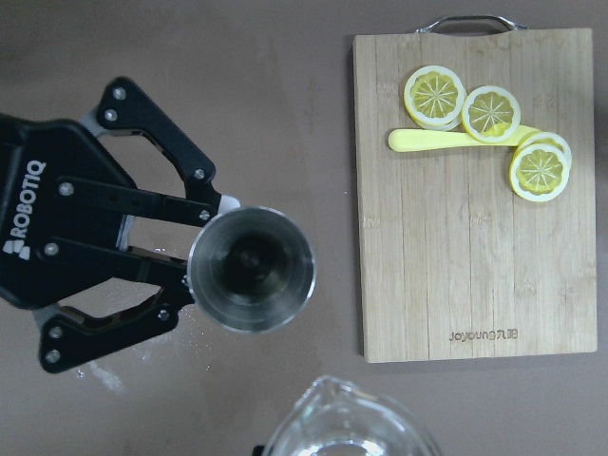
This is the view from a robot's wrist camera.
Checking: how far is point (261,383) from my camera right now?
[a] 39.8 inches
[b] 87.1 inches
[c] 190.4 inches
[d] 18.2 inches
d
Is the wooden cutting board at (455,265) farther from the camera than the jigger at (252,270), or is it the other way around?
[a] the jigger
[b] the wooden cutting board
b
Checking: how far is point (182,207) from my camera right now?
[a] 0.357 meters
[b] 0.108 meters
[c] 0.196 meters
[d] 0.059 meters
c
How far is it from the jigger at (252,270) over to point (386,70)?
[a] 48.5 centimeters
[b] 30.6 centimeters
b
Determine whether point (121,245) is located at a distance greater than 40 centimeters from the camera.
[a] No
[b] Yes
a
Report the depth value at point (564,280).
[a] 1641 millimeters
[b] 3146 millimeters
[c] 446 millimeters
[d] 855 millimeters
c
